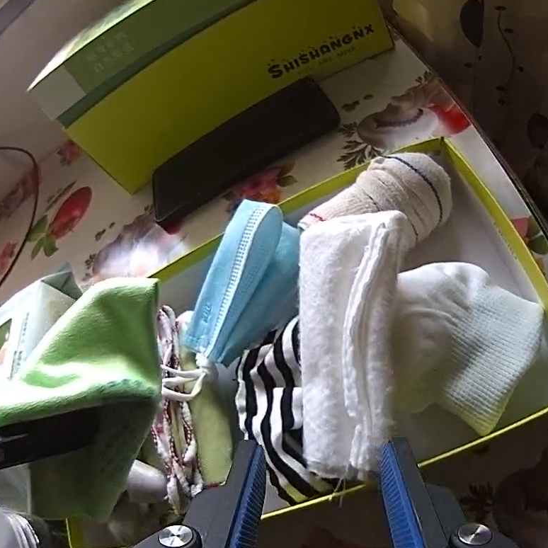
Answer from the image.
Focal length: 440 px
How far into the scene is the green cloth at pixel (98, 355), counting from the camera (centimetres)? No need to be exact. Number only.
14
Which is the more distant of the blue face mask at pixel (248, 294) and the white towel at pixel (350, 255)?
blue face mask
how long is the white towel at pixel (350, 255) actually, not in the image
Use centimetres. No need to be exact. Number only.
10
